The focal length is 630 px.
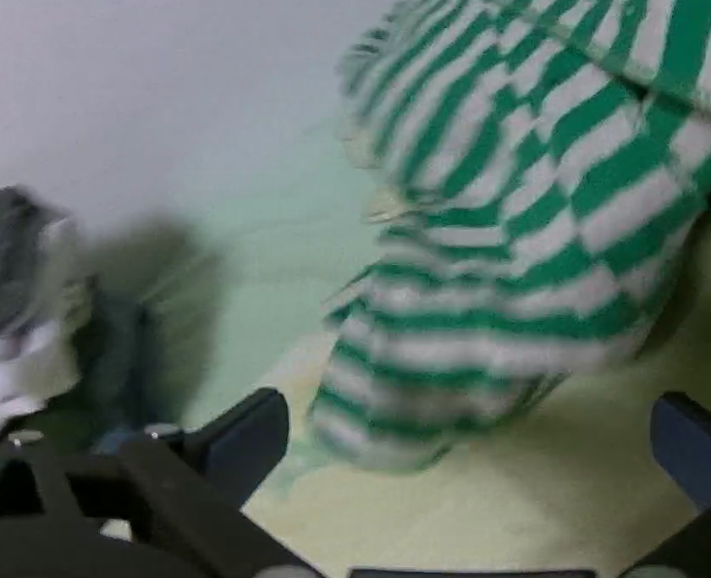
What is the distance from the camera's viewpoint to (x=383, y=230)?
0.36m

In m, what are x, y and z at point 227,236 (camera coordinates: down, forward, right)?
(-0.039, 0.485, -0.100)

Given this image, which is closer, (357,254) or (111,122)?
(357,254)

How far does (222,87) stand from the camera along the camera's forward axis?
48.0cm

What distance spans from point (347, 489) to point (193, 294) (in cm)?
25.1

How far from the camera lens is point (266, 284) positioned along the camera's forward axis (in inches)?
15.63

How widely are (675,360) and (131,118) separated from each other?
0.43m

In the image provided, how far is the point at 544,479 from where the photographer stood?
0.20m

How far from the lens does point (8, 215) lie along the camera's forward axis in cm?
33.4

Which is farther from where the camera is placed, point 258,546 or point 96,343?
point 96,343

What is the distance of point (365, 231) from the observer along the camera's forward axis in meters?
0.37

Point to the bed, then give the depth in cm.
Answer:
(542, 528), 18.3 cm

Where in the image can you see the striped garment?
(668, 64)

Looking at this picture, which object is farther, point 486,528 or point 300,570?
point 486,528

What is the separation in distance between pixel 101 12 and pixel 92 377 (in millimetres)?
271

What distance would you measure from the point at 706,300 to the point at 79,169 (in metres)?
0.45

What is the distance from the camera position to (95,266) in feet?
1.67

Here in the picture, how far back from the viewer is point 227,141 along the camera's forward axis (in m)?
0.50

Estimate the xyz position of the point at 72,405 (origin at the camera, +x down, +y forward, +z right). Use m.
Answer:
(0.061, 0.305, -0.150)
